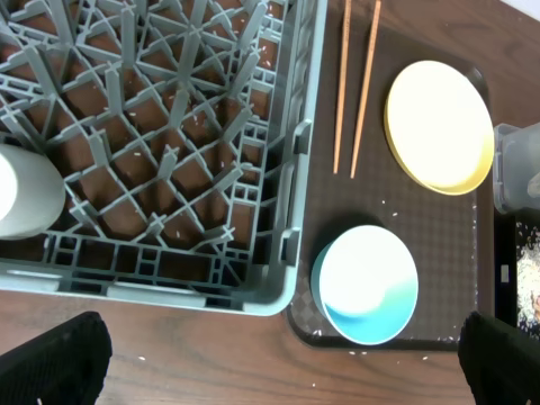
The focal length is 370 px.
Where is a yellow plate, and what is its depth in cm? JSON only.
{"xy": [438, 122], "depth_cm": 50.0}
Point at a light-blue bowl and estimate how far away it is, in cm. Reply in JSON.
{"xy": [370, 327], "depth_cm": 38.9}
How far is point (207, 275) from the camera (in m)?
0.349
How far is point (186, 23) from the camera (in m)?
0.378
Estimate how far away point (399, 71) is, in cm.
48.9
